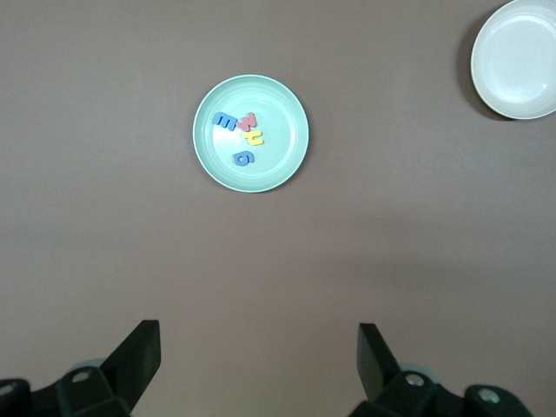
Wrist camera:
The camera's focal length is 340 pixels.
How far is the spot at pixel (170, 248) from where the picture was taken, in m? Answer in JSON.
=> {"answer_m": 0.631}
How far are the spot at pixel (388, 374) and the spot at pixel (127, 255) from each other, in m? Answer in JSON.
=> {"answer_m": 0.614}
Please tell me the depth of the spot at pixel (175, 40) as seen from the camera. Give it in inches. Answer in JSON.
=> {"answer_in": 22.9}
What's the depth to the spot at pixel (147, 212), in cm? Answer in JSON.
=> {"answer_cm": 62.2}
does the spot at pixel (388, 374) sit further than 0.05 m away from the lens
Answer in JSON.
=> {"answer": true}
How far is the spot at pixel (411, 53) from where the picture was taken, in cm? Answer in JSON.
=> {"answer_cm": 58.7}
